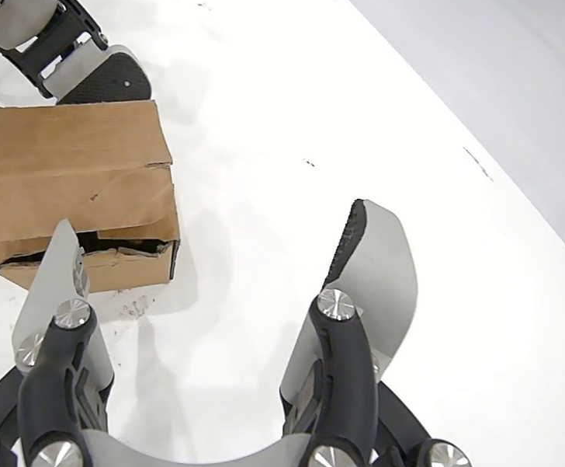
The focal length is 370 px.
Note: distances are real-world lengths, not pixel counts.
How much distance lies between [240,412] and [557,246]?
0.291m

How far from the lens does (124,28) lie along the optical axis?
290 mm

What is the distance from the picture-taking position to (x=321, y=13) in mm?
357

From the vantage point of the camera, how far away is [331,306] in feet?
0.292

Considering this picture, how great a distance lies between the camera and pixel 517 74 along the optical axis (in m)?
1.557

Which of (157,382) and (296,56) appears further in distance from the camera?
(296,56)

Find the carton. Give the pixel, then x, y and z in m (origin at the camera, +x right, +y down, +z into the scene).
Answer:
(70,182), at (-0.081, -0.018, 0.127)

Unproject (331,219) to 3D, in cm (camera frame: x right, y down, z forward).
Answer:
(3.1, -0.8, 28.6)

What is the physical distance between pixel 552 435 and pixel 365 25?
0.363 metres

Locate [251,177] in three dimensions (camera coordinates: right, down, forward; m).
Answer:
(-0.028, -0.039, 0.278)

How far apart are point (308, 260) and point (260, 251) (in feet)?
0.115

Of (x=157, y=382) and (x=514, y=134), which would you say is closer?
(x=157, y=382)

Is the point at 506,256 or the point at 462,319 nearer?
the point at 462,319

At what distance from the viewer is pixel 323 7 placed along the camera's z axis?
361 mm

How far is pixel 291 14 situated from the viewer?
0.346 metres

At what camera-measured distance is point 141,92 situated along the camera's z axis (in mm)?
201

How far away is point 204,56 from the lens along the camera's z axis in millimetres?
303

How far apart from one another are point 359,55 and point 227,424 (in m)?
0.320
